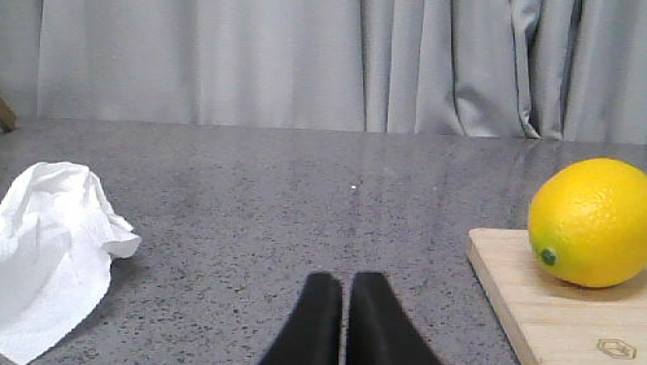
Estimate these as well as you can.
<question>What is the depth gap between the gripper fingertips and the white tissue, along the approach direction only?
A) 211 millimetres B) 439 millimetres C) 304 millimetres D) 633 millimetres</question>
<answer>A</answer>
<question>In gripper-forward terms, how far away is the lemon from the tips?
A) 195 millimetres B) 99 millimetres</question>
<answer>A</answer>
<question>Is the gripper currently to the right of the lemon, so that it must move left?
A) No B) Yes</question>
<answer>A</answer>
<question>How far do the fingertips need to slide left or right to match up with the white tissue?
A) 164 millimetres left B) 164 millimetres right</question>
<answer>A</answer>
